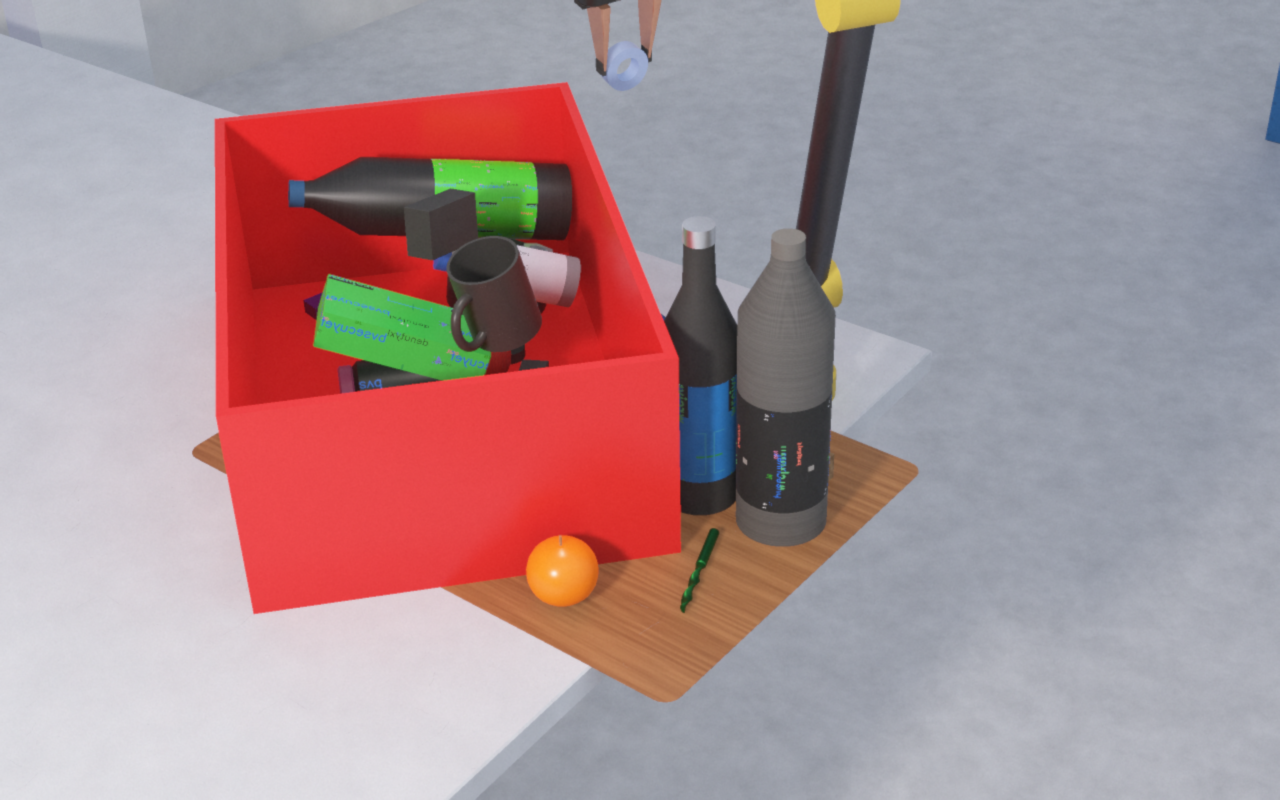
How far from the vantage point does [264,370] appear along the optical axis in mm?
1969

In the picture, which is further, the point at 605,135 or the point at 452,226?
the point at 605,135

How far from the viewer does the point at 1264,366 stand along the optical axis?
3491 millimetres

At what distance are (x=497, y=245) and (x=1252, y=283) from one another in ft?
8.014

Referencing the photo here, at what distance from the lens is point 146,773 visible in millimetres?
1474

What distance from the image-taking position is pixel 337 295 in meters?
1.781

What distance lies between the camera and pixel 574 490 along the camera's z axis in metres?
1.629

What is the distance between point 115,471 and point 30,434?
0.127 m

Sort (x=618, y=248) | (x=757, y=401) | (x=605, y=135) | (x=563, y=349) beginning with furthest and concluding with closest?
(x=605, y=135) > (x=563, y=349) > (x=618, y=248) > (x=757, y=401)

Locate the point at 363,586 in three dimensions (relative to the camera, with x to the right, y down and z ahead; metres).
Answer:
(-0.254, 0.171, 1.643)

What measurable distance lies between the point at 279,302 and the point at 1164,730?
147.8cm

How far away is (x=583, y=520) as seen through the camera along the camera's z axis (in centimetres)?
165.1

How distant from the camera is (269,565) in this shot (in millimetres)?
1609

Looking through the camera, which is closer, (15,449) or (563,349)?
(15,449)

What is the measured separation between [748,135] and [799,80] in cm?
35.0

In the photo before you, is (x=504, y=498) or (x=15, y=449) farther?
(x=15, y=449)

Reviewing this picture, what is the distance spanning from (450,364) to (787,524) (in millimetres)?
374

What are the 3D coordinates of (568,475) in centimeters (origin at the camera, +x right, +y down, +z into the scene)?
(-6.5, 6.8, 161.9)

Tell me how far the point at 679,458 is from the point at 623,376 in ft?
0.358

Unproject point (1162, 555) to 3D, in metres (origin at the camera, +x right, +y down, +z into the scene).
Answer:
(0.883, 0.263, 3.023)

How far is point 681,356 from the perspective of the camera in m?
1.643

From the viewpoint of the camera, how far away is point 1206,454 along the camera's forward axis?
325.7 centimetres

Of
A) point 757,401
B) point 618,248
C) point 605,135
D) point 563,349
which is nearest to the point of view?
point 757,401
